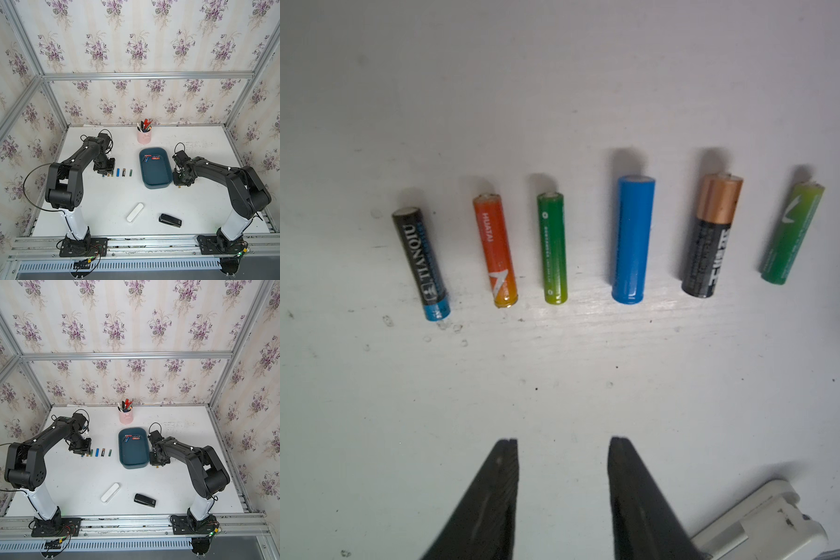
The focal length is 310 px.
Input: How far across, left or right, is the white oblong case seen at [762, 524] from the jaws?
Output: right: 14.0 cm
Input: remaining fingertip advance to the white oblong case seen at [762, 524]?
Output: 6.2 cm
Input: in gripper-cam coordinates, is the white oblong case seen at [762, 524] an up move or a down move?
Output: down
